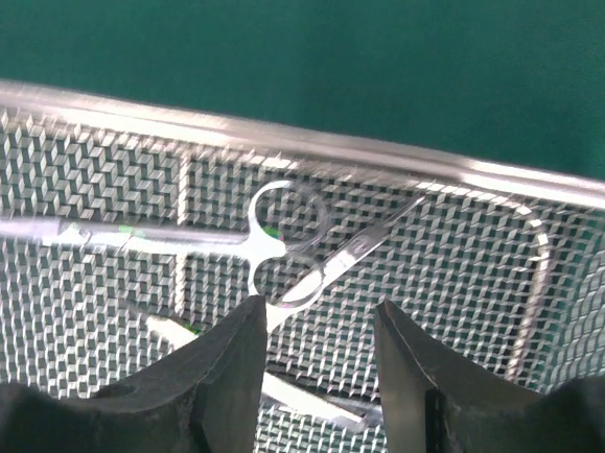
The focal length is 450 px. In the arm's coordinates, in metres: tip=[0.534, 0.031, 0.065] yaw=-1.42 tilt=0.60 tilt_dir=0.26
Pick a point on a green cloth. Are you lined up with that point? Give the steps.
Green cloth: pixel (602, 89)
Where the gripper would land if lowered vertically: (327, 276)
Gap right in the image ≈ 0.099 m
Gap up in the image ≈ 0.072 m
Image right, in the arm's axes = (cos(yaw), sin(yaw)) = (cos(-1.42), sin(-1.42)) = (0.150, -0.989)
Image up, in the arm's axes = (-sin(yaw), cos(yaw)) = (0.989, 0.150)
Move = gap right · image right + gap up · image up = 0.099 · (0.150, -0.989) + 0.072 · (0.989, 0.150) = (0.086, -0.087) m
New position = tip + move = (0.534, 0.031) + (0.086, -0.087) = (0.620, -0.056) m
Length of the move = √(0.086² + (-0.087)²) = 0.122 m
Lined up (within 0.02 m)? 0.122 ≥ 0.02, so no
